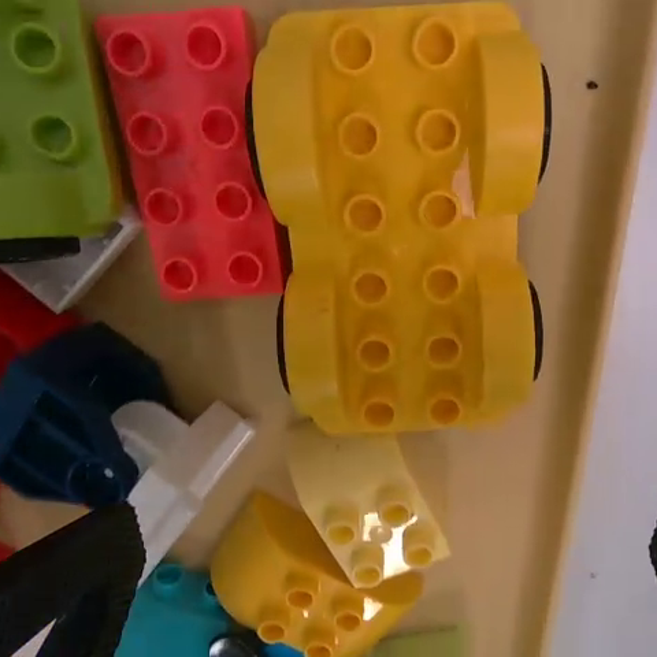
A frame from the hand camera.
The hand-frame displacement from the fingertips to the orange-yellow curved block at 401,115 is 0cm right, 6cm up and 5cm forward.
With respect to the gripper tips, the lateral displacement of the yellow curved brick at 279,582 is 3cm left.
Along where the gripper points, the separation between its tips and the tan tray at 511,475 is 6cm.
Depth-wise, along the approach, the yellow curved brick at 279,582 lies in front of the fingers by 4cm.
